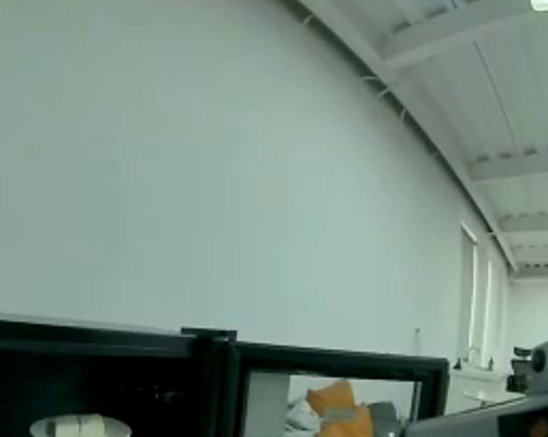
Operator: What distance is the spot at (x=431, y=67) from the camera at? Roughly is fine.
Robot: The depth is 2.2 metres.
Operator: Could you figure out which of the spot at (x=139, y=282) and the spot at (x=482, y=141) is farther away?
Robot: That would be the spot at (x=482, y=141).
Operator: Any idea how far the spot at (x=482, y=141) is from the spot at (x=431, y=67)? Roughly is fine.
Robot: 1.1 metres
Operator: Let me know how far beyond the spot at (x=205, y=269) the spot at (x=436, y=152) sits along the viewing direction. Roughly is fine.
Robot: Looks like 1.9 metres.
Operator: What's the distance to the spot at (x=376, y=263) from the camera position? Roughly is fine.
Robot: Depth: 1.9 metres.
